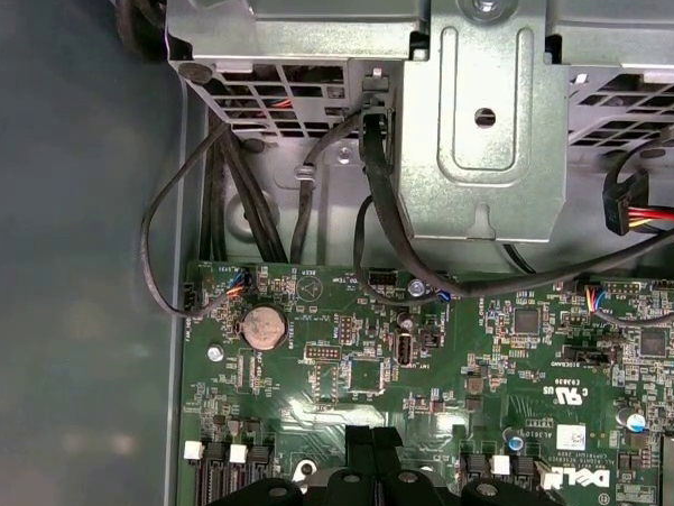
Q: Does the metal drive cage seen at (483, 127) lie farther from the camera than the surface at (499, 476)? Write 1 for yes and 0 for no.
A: 0
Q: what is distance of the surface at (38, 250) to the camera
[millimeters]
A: 118 millimeters
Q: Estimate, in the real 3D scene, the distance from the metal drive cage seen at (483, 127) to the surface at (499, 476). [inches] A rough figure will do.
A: 6 inches
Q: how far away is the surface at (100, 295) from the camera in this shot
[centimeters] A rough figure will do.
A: 15 centimeters
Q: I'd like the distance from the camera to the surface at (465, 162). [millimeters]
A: 128 millimeters
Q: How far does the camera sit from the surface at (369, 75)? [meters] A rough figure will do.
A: 0.14 meters
